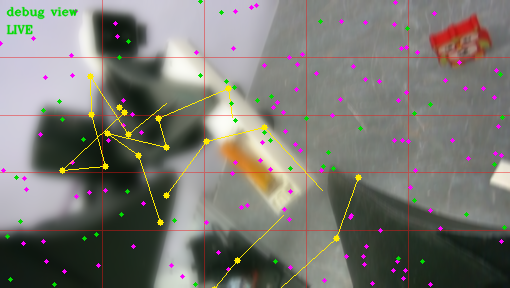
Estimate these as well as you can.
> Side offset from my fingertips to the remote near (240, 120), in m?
left 0.007
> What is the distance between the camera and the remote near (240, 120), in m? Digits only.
0.174
